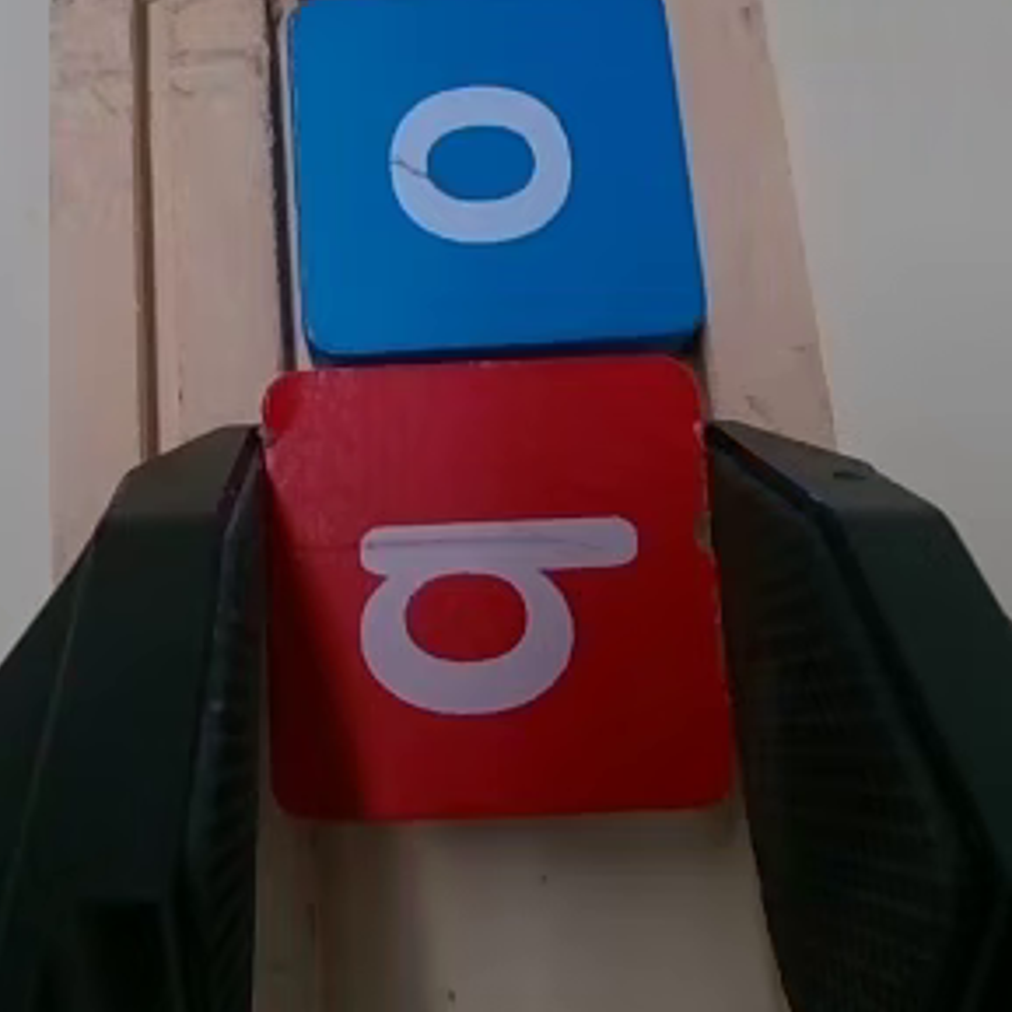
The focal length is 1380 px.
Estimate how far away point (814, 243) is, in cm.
11.9
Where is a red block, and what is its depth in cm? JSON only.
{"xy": [491, 569], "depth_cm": 9.8}
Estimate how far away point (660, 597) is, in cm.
9.6
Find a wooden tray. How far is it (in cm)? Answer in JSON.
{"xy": [491, 999], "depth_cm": 9.9}
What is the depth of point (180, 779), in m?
0.06
